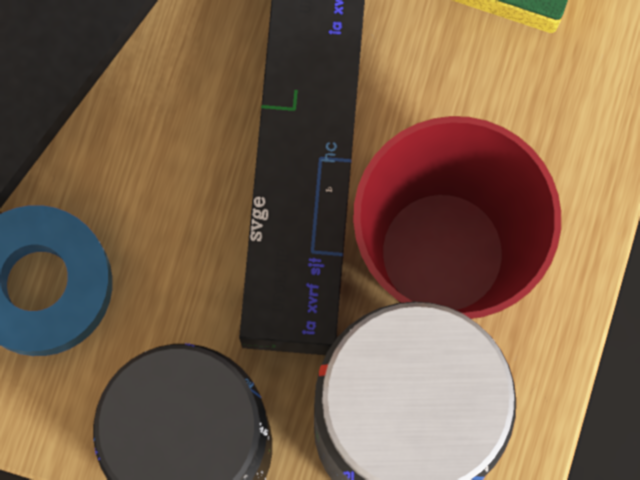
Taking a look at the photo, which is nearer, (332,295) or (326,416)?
(326,416)

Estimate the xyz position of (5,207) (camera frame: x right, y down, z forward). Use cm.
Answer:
(-15.3, -1.6, 81.8)

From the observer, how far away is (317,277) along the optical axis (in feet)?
2.536

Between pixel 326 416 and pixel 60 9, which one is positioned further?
pixel 60 9

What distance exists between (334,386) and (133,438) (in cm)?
8.7

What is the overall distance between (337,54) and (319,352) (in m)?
0.141

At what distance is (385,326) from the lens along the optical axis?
653 mm

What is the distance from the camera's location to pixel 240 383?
0.677 m

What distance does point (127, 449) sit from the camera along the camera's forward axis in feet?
2.203

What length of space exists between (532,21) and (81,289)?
25.6 cm

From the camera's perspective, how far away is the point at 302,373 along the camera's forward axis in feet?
2.635

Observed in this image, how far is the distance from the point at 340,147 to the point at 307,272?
6.1 cm

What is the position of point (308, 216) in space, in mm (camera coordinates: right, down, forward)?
(-5, -11, 778)

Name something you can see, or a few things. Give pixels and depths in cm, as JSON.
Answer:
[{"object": "cup", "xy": [458, 216], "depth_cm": 81.4}, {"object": "jar", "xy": [413, 397], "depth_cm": 64.7}]

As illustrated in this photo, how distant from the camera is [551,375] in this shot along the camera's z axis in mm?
804

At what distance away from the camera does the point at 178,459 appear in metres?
0.671

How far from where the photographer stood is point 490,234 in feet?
2.666
